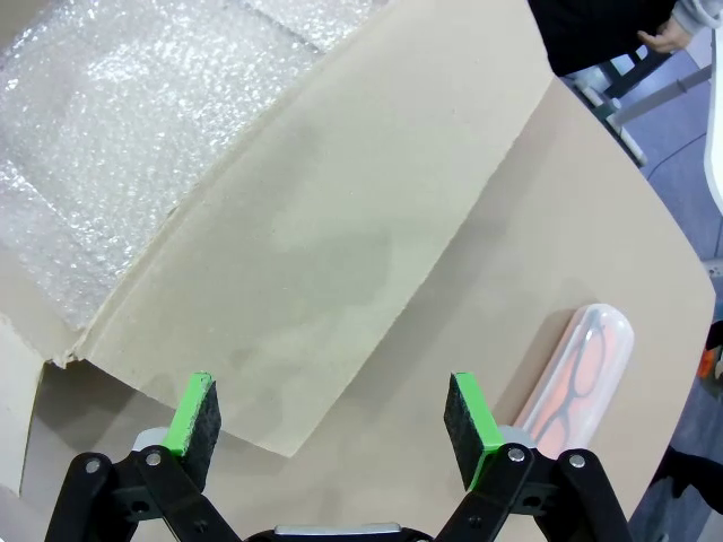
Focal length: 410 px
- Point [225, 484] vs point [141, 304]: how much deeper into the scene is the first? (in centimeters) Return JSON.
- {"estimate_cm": 8.7}
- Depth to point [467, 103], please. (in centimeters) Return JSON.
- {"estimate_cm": 21.9}
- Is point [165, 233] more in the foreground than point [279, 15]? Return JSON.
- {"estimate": true}
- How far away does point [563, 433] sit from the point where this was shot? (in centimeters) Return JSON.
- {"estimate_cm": 26.0}
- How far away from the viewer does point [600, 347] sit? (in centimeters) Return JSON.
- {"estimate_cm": 27.4}
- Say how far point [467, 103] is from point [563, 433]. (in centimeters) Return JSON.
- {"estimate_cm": 23.6}
